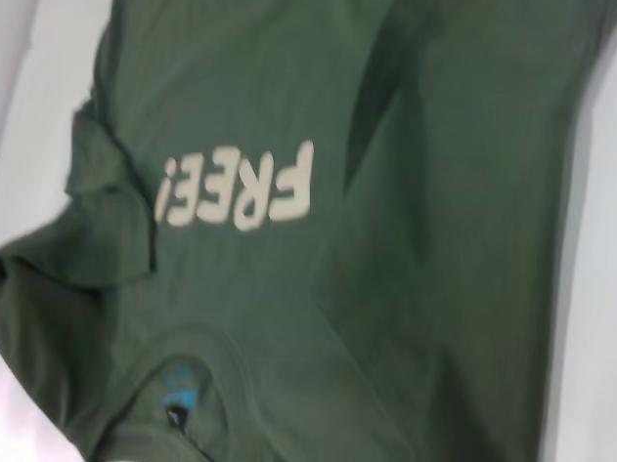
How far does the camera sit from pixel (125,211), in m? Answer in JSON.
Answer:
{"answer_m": 0.489}
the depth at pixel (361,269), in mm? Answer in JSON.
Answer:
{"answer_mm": 282}
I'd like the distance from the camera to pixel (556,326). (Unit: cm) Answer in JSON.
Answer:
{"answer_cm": 22.8}
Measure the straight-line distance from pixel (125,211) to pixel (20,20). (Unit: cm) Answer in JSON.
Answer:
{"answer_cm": 50.3}
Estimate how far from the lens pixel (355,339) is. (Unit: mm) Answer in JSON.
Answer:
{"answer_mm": 282}
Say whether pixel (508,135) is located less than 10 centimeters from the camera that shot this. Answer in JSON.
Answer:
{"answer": false}
